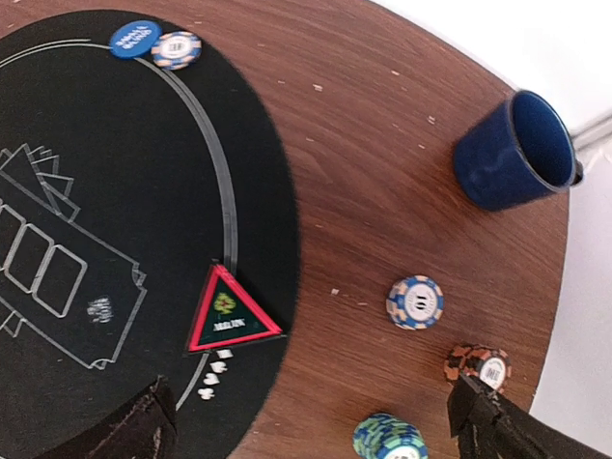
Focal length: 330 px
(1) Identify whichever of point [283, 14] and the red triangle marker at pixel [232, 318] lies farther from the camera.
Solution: Point [283, 14] is farther.
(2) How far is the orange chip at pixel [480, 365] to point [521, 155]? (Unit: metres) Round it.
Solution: About 0.15 metres apart.
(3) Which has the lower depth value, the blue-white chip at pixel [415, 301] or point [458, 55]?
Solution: That's the blue-white chip at pixel [415, 301].
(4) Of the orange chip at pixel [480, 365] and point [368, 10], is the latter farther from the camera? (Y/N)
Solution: Y
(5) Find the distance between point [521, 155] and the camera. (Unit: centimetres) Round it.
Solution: I'd estimate 19 centimetres.
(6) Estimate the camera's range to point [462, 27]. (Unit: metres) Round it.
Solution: Somewhere near 0.31 metres.
